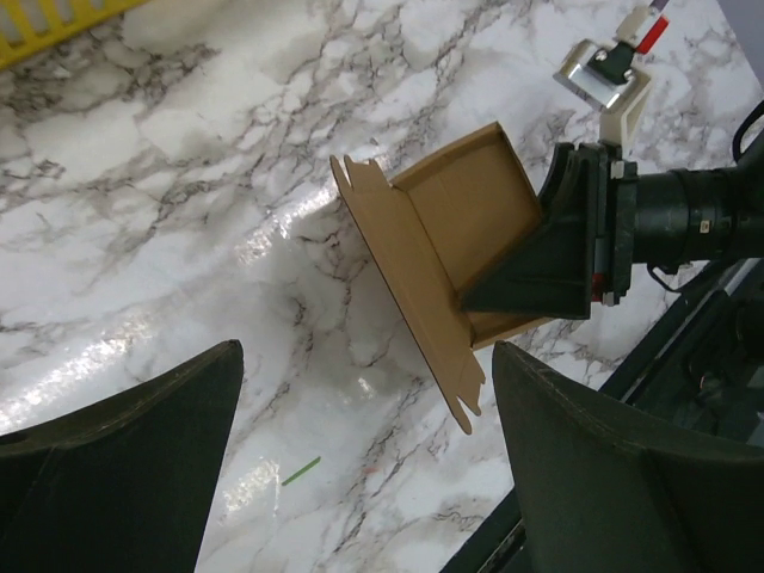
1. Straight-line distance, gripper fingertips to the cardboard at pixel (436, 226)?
Estimated at 19.0 cm.
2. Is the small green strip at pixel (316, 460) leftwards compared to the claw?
Yes.
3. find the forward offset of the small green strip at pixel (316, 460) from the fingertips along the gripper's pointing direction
2.8 cm more.
